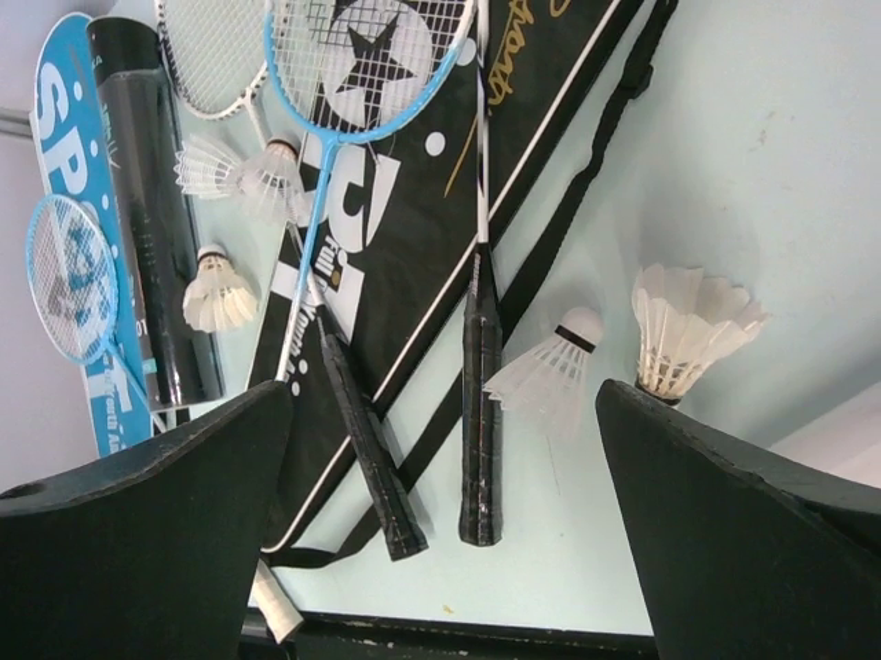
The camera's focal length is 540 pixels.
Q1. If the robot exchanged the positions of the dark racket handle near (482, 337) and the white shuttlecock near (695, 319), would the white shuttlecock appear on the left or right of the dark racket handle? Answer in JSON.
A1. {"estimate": "left"}

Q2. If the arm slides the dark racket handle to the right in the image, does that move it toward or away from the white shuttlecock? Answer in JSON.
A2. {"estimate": "toward"}

